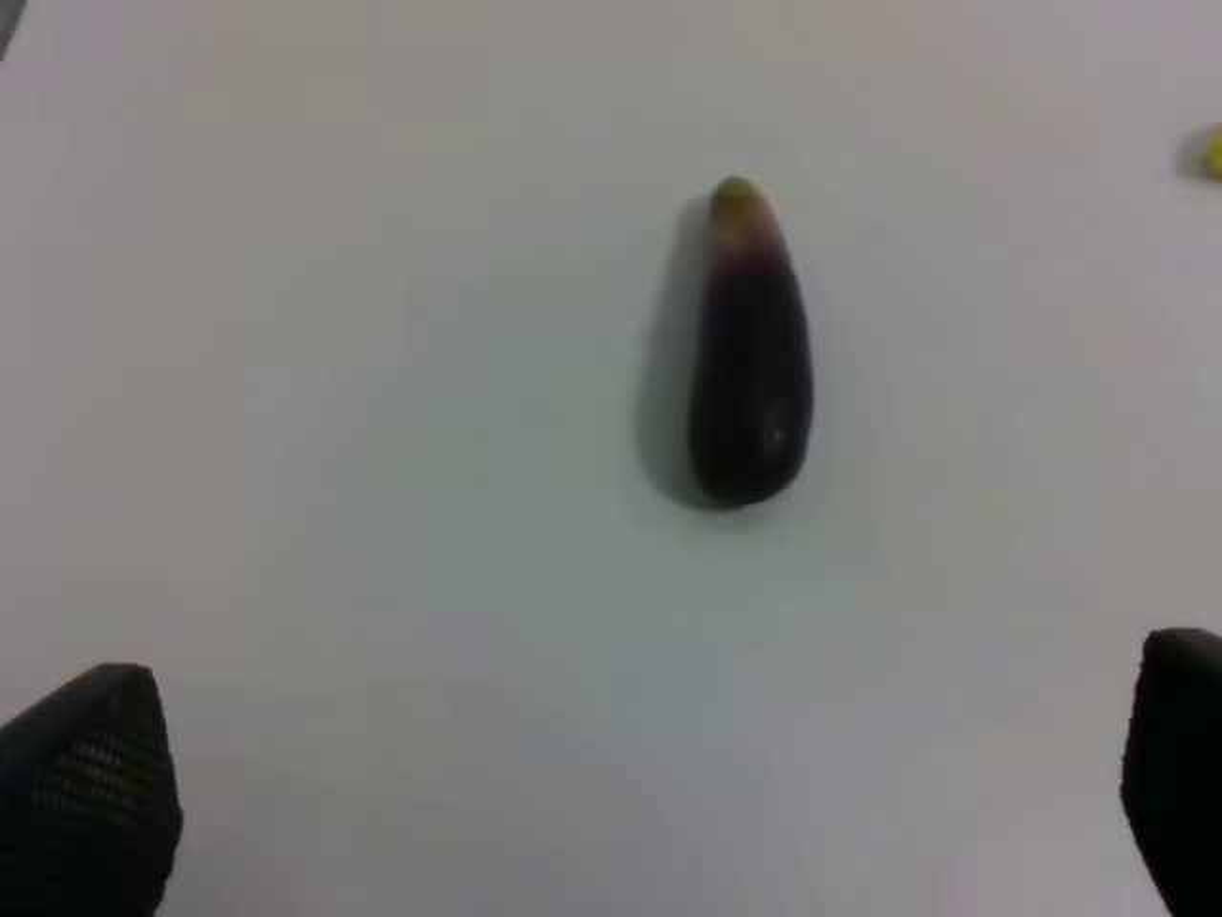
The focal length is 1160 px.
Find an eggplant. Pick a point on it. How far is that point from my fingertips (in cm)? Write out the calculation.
Where the fingertips would meet: pixel (652, 732), depth: about 12.0 cm
Eggplant: pixel (753, 386), depth: about 39.7 cm
Ahead = object depth - fingertip depth = 39.7 - 12.0 = 27.7 cm
Right of the fingertips: about 4.3 cm
Down from the fingertips: about -5.3 cm
Distance = sqrt(ahead^2 + right^2 + down^2) = sqrt(27.7^2 + 4.3^2 + (-5.3)^2) = 28.5 cm
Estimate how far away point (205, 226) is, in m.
0.487
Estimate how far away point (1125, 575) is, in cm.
40.7
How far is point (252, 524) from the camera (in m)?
0.410
